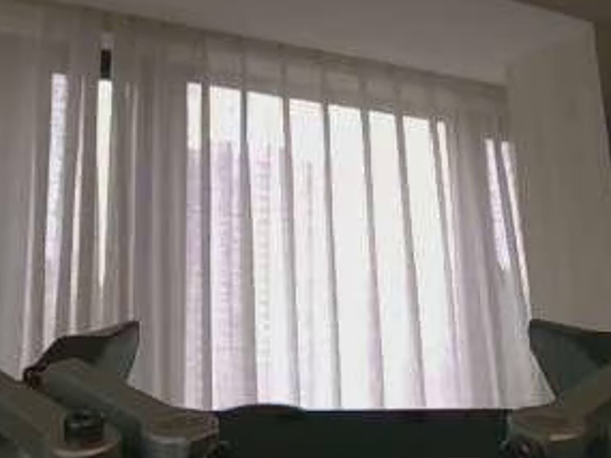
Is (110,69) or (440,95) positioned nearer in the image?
(110,69)

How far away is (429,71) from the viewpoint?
11.462ft

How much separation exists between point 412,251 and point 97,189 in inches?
48.49

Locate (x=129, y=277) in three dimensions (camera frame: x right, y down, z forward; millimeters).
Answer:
(-555, 149, 2713)

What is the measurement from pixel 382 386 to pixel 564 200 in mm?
934

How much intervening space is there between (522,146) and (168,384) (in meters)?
1.43

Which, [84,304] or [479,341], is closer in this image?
[84,304]

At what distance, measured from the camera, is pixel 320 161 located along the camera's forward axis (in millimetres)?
3146

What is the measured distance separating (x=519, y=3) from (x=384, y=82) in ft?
3.01

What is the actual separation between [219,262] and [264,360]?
364mm

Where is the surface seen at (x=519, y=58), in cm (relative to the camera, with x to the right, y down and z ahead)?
(76.6, -60.8, 297.1)

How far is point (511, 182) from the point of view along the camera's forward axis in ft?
11.75

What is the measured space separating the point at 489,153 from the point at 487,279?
21.29 inches

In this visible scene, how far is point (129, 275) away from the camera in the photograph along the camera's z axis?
2714 millimetres

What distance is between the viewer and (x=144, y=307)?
2715 millimetres

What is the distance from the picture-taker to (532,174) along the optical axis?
2.88 m

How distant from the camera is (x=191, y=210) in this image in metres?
2.87

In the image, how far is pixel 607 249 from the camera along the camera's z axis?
8.504 ft

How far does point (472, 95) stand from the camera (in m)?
3.59

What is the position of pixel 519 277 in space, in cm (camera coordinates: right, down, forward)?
(88.7, 19.2, 353.5)
